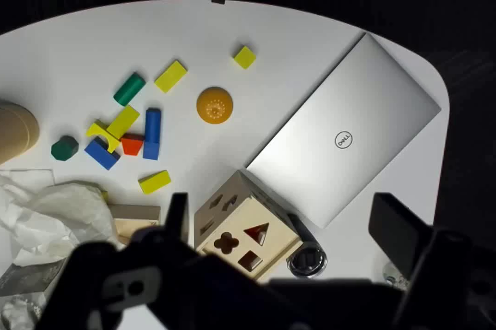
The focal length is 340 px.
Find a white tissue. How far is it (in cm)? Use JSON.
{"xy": [55, 218], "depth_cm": 63.2}
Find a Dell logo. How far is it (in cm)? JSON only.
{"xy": [344, 138], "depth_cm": 69.2}
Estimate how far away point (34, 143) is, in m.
0.66
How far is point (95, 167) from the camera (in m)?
0.70
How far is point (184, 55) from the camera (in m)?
0.64
